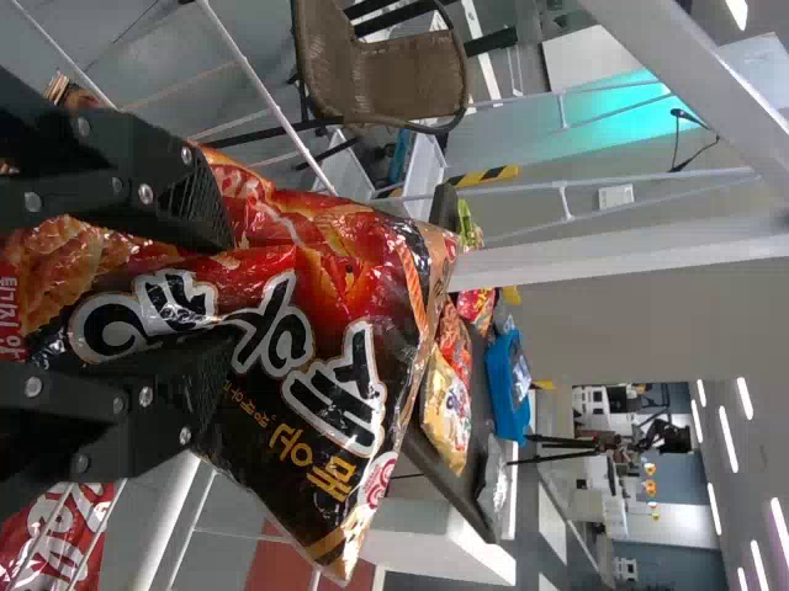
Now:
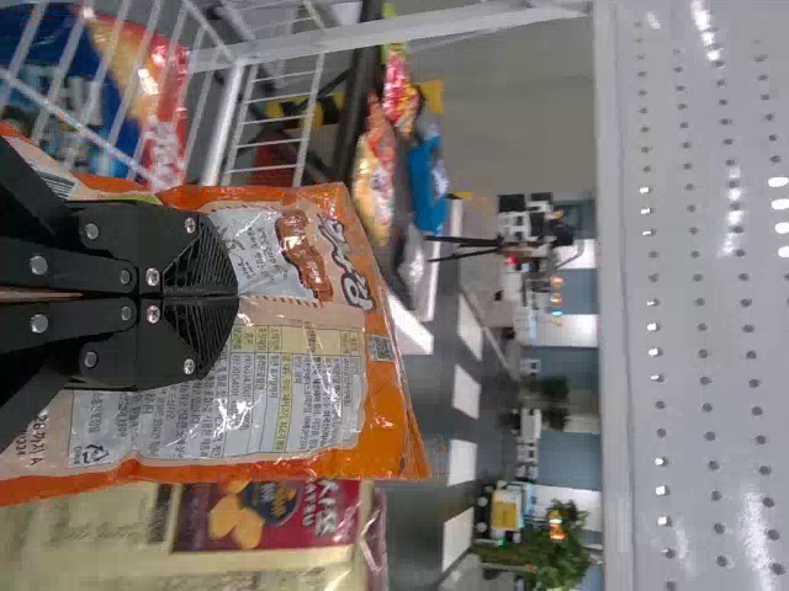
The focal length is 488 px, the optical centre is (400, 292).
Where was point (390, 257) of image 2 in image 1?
[466, 486]
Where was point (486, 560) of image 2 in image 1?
out of view
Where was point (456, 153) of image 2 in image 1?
[535, 340]
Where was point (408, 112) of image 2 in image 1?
[485, 309]
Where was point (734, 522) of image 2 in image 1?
out of view
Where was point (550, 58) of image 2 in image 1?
hidden
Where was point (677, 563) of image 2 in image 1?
out of view
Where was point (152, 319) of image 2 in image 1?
moved
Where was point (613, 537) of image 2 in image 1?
out of view
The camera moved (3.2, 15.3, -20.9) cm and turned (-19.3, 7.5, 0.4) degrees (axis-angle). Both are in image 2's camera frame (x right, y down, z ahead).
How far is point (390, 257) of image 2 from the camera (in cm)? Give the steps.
In image 1: (466, 486)
Lens distortion: small
Without the rotation = (466, 486) rotated by (19.3, -7.5, -0.4) degrees = (400, 311)
Disparity in y = 311 − 257 = 54 px
Pixels from centre = 311 − 292 = 19 px
Depth = (focal length × move down − pixels from centre × move ahead) / disparity = (488 × 15.3 − 19 × (-20.9)) / 54 = (7466.4 − (-397.1)) / 54 = 7863.5 / 54 = 145.6 cm
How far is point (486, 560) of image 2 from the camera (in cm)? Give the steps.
In image 1: out of view, so can't triangulate
Depth by eye ≈ 660.4 cm
